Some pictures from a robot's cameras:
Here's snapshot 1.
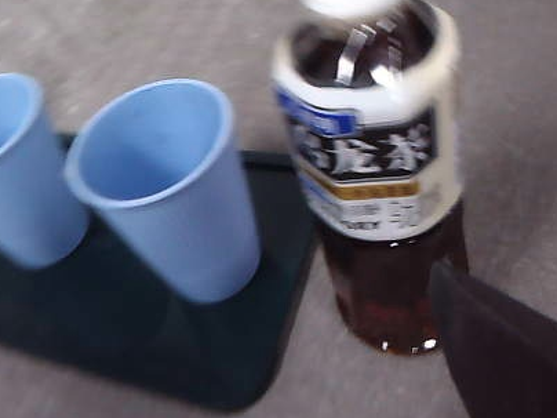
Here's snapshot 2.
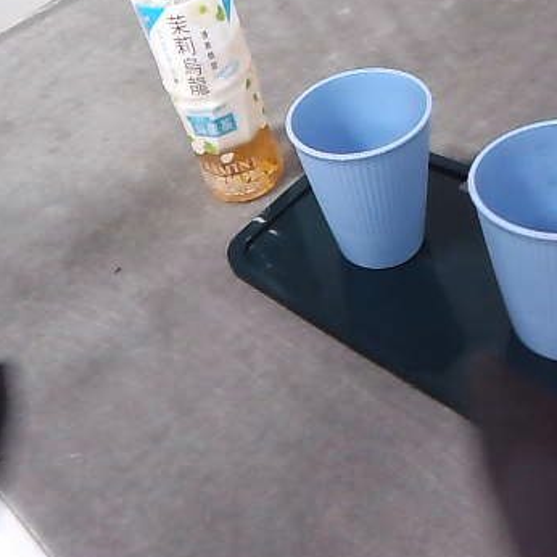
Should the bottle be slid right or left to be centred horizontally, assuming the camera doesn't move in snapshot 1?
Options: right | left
left
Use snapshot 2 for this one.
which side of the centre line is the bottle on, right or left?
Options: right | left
left
